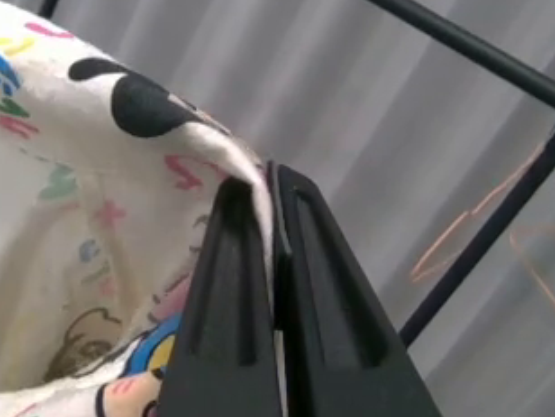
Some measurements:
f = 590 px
<question>Along the viewing direction, how far away is the spot at (x=391, y=125)?</question>
<answer>Roughly 1.33 meters.</answer>
<question>Tell me the distance from the viewpoint to the spot at (x=503, y=334).</question>
<answer>It's about 1.31 meters away.</answer>
<question>how far away is the spot at (x=137, y=9) from the camera in this shot</question>
<answer>Close to 1.49 meters.</answer>
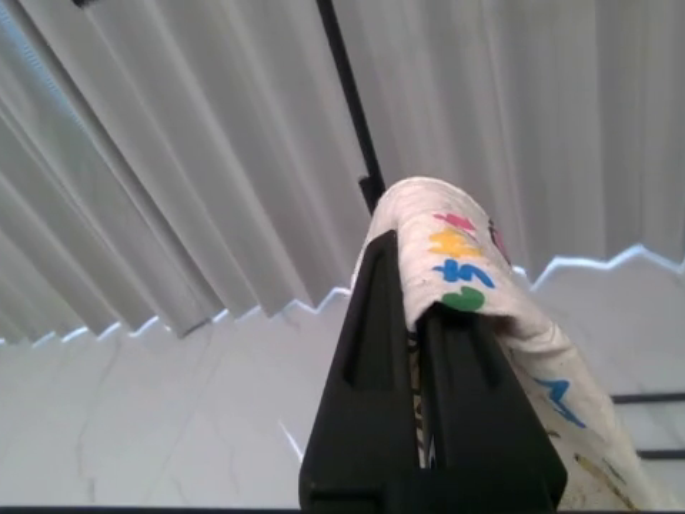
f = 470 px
<question>Along the viewing direction, how far away is the spot at (x=286, y=240)?</question>
<answer>Roughly 1.65 meters.</answer>
<question>Tell me the distance from the viewpoint to the spot at (x=601, y=363).</question>
<answer>It's about 1.20 meters away.</answer>
<question>how far away is the spot at (x=263, y=349) from the camera in this shot</question>
<answer>Close to 1.70 meters.</answer>
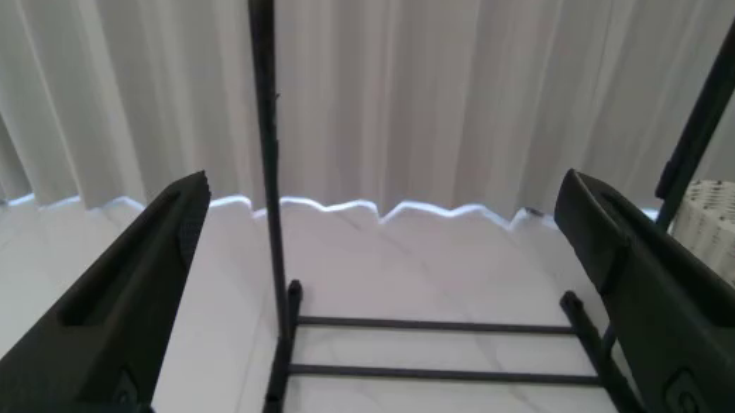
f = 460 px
<question>Along the viewing direction, how far away is the spot at (x=694, y=90)?</question>
<answer>Roughly 1.40 meters.</answer>
<question>Tell me the distance from the viewpoint to the spot at (x=126, y=140).</question>
<answer>It's about 1.41 meters away.</answer>
<question>how far away is the spot at (x=433, y=378) from the camera in this shot</question>
<answer>Close to 1.02 meters.</answer>
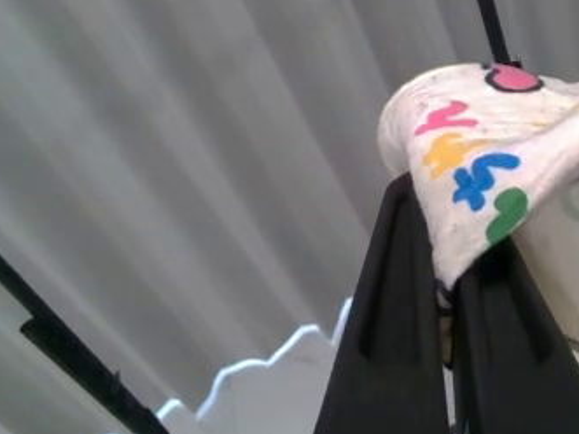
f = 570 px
<question>Along the viewing direction, how far away is the spot at (x=272, y=116)?</question>
<answer>Roughly 1.40 meters.</answer>
<question>Tell me the distance from the viewpoint to the spot at (x=317, y=322).</question>
<answer>It's about 1.68 meters away.</answer>
<question>how far away is the spot at (x=263, y=2) from the camera in this shot</question>
<answer>Close to 1.27 meters.</answer>
